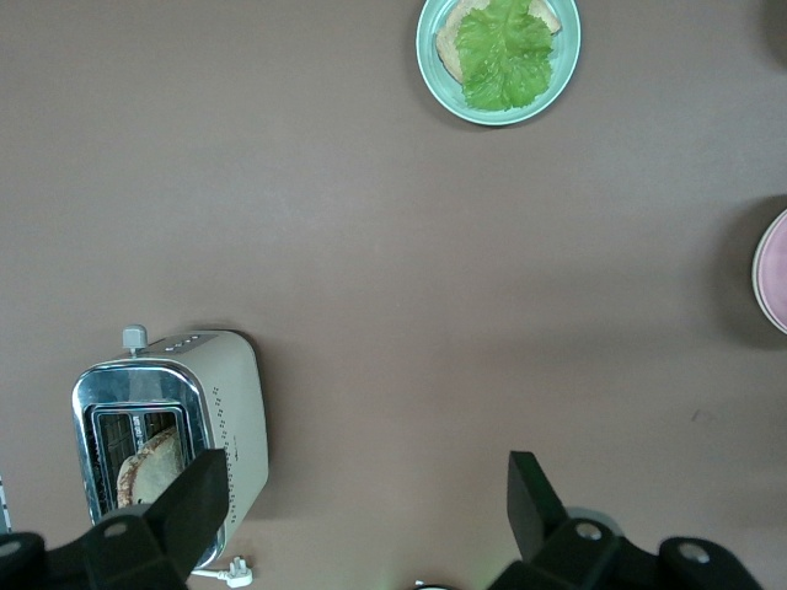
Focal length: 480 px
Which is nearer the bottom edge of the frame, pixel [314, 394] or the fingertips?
the fingertips
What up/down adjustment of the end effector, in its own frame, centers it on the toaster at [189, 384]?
0.058 metres down
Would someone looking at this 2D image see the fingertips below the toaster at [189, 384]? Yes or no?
yes
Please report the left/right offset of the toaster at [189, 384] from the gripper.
0.213 metres to the left
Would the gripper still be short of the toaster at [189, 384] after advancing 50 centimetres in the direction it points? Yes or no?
no
